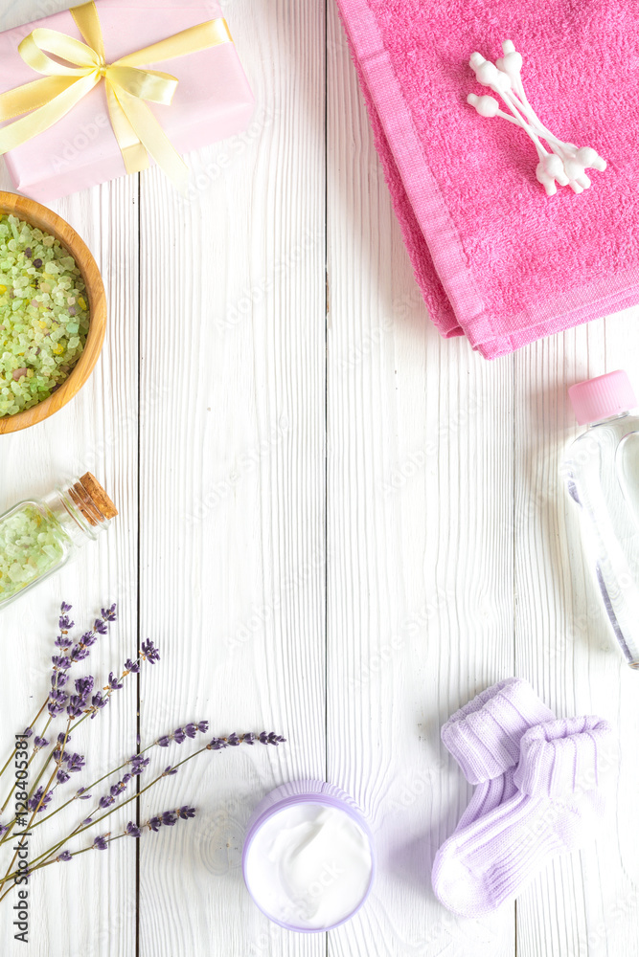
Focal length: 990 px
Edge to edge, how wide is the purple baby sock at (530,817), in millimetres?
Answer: 61 millimetres
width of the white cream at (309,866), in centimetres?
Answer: 5.7 centimetres
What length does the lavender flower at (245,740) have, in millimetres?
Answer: 37 millimetres
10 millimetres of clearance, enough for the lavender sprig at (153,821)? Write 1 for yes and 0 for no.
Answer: 0
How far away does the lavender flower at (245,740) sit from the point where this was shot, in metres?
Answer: 0.469 metres
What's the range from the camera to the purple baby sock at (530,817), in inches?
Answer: 18.1 inches
